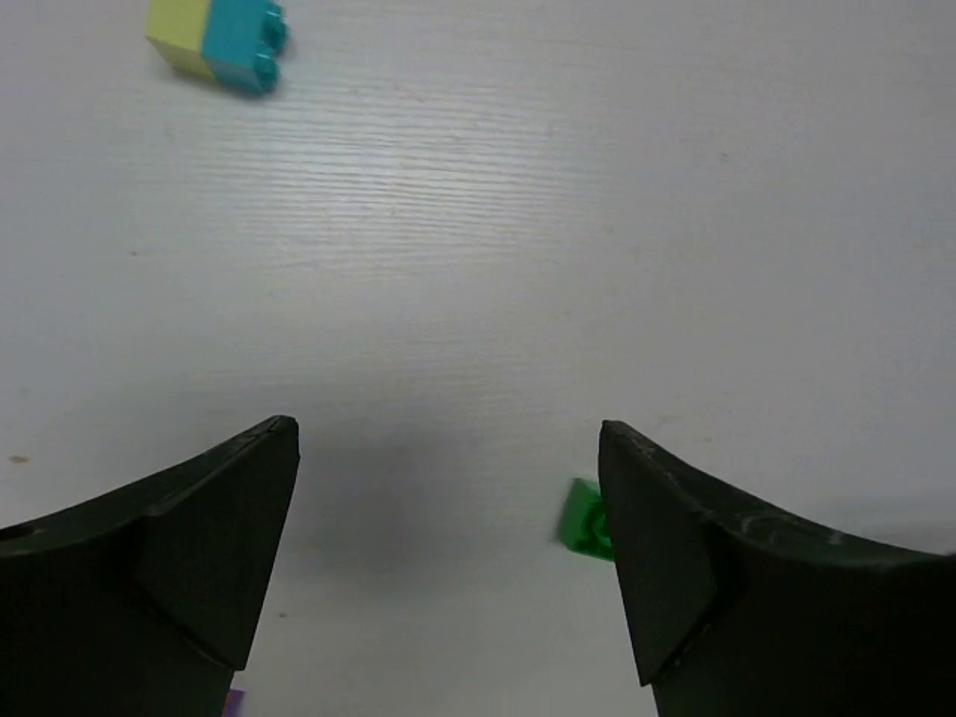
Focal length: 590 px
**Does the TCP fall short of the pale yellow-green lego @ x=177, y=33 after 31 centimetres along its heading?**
nope

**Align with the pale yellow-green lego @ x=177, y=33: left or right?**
For alignment with the pale yellow-green lego @ x=177, y=33, the direction of travel is left.

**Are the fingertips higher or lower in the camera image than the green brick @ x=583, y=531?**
In the camera image, the fingertips appear higher than the green brick @ x=583, y=531.

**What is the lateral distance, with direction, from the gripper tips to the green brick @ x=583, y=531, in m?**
The side offset from the fingertips to the green brick @ x=583, y=531 works out to 0.061 metres to the right.

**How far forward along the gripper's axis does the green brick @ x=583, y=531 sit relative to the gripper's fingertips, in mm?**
Along where the gripper points, the separation between its tips and the green brick @ x=583, y=531 is 34 millimetres.

